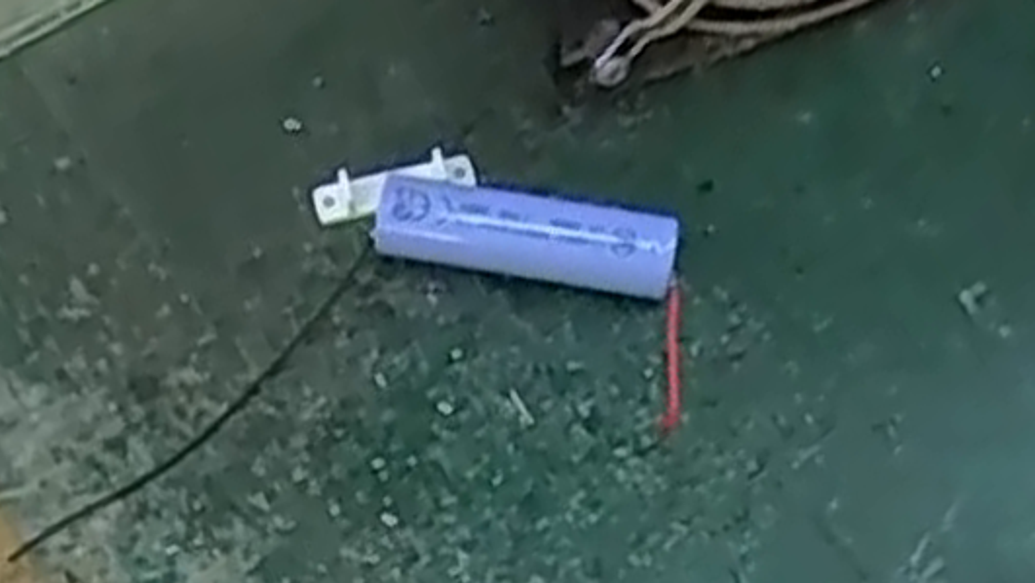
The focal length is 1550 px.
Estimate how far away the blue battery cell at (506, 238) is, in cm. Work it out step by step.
Edges: (375, 209), (675, 261)
Physical size ~ 6.5 cm
Size in the image = sqrt((675 - 375)**2 + (261 - 209)**2) = 304 px
Depth = focal length * physical size / size in the image = 1550 * 6.5 / 304 = 33.1 cm
